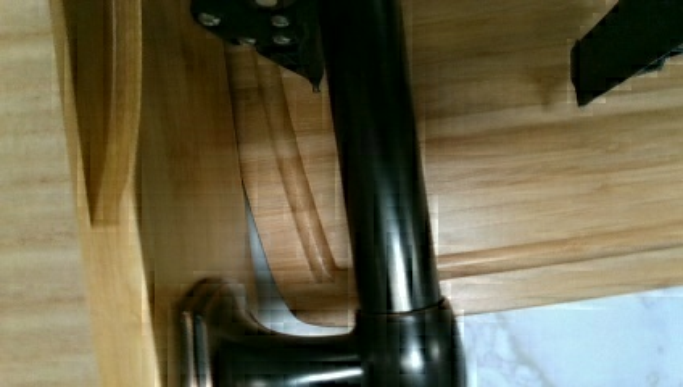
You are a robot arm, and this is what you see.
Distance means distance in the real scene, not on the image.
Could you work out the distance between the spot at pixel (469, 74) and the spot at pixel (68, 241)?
~18.3 cm

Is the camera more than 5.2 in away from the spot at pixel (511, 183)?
Yep

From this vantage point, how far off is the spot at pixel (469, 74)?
~19.9 cm

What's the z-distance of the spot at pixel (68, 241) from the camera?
~21.5 cm

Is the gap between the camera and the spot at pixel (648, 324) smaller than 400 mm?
Yep

